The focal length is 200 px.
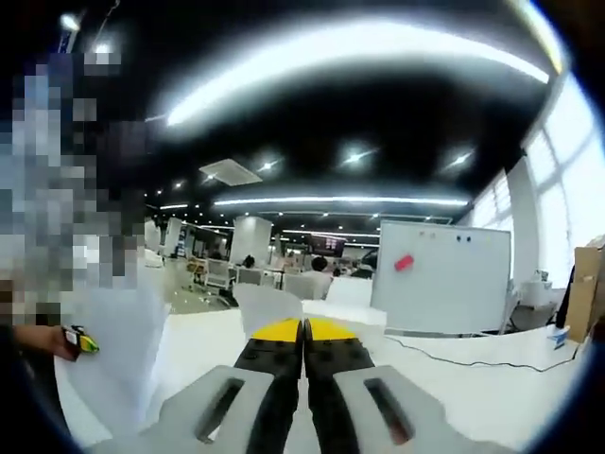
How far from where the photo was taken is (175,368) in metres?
0.341

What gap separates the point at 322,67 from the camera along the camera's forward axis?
1.510m

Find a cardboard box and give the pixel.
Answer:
[586,292]

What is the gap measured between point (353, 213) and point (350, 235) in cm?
61.1

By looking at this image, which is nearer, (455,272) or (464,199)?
(455,272)

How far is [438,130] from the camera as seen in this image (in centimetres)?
201.5

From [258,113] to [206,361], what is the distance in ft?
8.755

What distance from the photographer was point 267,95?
194.0cm

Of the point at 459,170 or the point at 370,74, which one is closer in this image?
the point at 370,74

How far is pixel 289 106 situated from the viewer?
83.52 inches

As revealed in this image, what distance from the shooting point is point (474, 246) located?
0.805 meters

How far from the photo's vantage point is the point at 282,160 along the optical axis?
10.921 ft

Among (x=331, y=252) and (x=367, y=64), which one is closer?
(x=367, y=64)

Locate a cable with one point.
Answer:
(455, 360)

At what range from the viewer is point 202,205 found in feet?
15.894

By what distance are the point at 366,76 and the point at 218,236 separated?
188.78 inches

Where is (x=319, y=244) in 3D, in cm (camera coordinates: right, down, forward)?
(26.4, 24.3, 329.8)

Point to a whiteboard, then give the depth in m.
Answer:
(440,273), 0.863 m

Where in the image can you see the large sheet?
(118, 365)

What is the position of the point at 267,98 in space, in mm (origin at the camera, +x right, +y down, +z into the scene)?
(-424, -1584, 2004)

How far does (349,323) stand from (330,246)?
2.663 metres
